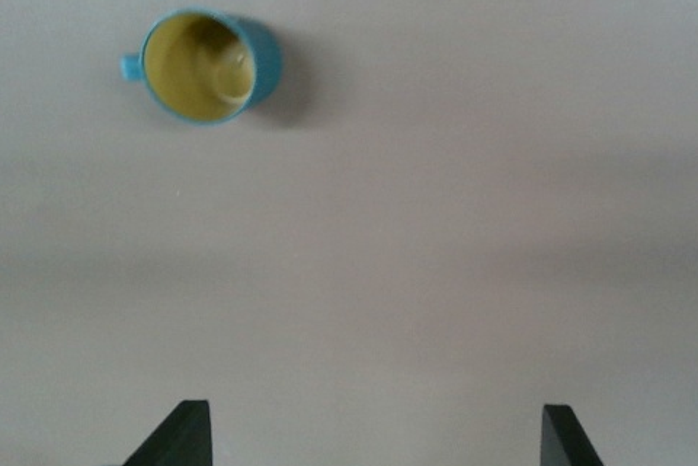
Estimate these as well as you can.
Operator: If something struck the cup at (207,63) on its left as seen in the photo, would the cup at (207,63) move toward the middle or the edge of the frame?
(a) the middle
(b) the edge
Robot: a
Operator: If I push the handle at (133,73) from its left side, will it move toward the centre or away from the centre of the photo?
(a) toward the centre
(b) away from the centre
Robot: a
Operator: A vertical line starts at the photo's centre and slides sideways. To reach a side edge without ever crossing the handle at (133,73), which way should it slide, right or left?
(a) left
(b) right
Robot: b
